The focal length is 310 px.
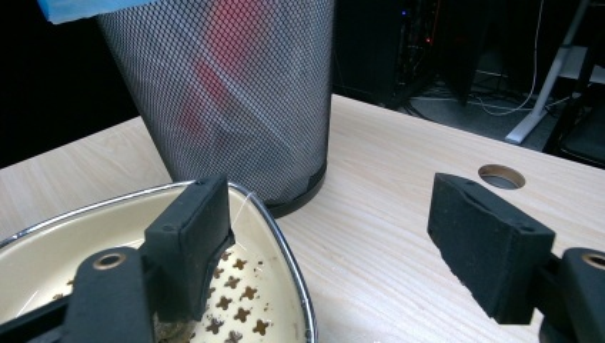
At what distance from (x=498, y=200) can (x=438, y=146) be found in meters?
0.378

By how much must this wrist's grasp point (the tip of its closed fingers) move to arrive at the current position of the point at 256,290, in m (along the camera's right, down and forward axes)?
(-0.031, 0.052, 0.039)

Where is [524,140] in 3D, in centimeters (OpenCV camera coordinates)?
(109.6, -14.9, 151.7)

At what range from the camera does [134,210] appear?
0.569 feet

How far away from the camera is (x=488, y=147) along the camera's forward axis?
41.4 centimetres

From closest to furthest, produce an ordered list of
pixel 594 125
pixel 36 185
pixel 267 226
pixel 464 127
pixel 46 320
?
pixel 46 320
pixel 267 226
pixel 36 185
pixel 594 125
pixel 464 127

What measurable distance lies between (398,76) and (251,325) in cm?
183.3

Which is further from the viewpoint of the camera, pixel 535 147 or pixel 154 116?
pixel 535 147

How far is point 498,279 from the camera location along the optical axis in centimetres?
6.8

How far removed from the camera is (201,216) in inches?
3.03

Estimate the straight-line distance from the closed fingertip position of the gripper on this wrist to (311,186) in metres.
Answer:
0.236

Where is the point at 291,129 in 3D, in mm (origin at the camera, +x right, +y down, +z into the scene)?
(-9, -38, 285)

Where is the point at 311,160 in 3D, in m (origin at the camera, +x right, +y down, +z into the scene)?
(0.010, -0.011, 0.329)

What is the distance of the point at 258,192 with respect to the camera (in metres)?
0.313

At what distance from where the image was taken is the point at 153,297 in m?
0.065

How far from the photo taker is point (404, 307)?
245 millimetres

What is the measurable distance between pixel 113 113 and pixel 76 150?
2.766 ft

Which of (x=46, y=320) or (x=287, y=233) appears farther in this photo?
(x=287, y=233)

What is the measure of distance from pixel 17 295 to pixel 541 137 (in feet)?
6.305

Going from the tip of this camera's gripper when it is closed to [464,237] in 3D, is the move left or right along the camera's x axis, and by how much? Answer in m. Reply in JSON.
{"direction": "right", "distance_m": 0.033}

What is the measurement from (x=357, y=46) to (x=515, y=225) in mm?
1812

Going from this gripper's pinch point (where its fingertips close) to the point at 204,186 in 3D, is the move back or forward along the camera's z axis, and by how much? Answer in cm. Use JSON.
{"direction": "back", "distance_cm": 2.3}

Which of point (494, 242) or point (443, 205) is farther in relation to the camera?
point (443, 205)

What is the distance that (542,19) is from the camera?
5.315ft

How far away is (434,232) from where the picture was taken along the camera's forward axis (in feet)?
0.311

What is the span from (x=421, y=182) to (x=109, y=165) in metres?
0.427

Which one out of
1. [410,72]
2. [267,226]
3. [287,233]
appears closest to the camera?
[267,226]
